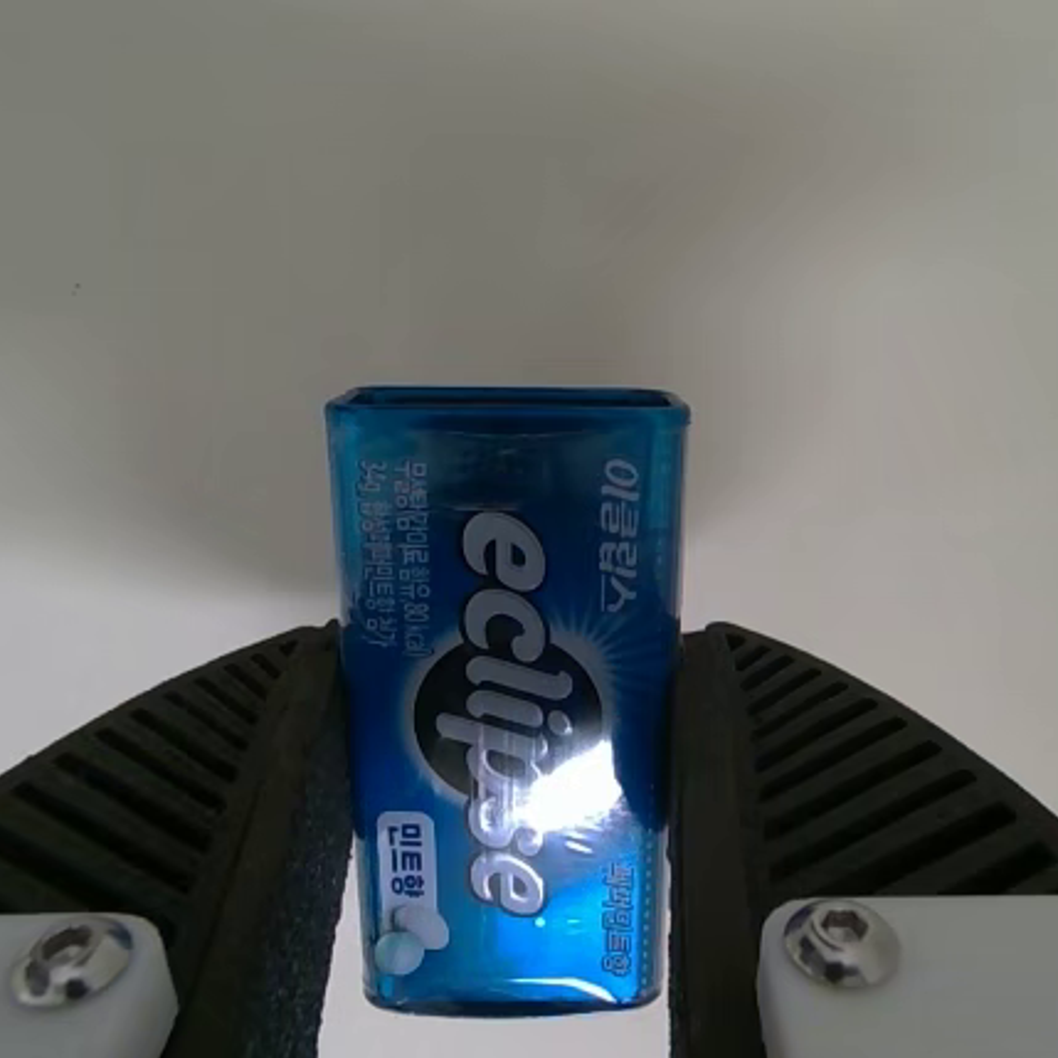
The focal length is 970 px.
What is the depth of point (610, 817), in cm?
11.0
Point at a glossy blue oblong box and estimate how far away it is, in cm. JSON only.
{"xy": [506, 926], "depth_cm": 11.2}
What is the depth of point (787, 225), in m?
0.156
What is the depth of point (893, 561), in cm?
17.2
